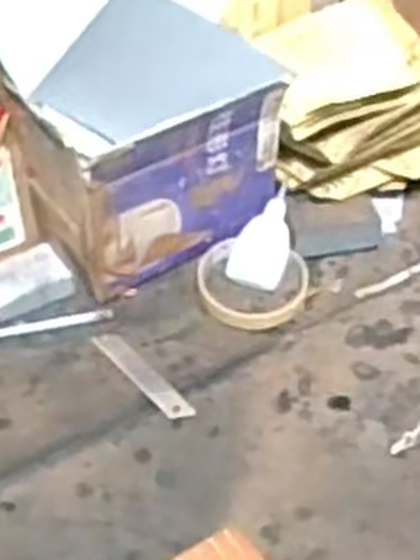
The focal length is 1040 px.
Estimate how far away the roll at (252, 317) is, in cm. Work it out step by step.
Opposite edges: (195, 280), (309, 280)
Actual size: about 8.8 cm
Apparent size = 309 - 195 = 114 px
Distance = focal length * actual size / apparent size = 1040 * 8.8 / 114 = 80.3 cm
